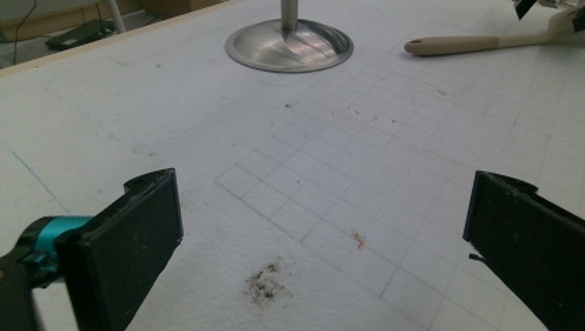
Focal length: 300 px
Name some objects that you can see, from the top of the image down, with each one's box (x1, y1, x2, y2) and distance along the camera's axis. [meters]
round metal stand: [225, 0, 353, 73]; 0.333 m
beige handled brush: [404, 4, 585, 57]; 0.388 m
black electronic device: [46, 19, 115, 51]; 1.819 m

